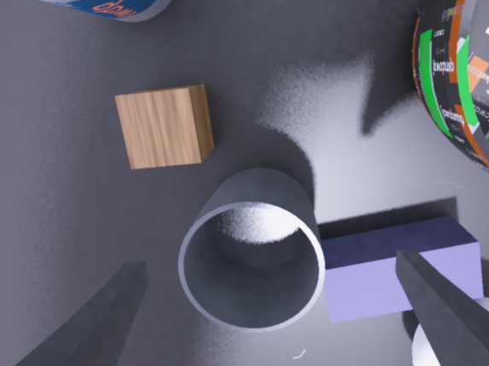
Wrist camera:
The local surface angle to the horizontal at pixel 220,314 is 90 degrees.
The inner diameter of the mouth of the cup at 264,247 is 2.0 in.
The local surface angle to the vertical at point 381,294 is 90 degrees.
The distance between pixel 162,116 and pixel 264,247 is 3.1 in.
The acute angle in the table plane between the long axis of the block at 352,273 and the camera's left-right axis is 14 degrees.
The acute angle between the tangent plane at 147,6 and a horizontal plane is 89 degrees.
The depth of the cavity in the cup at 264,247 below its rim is 1.9 in.
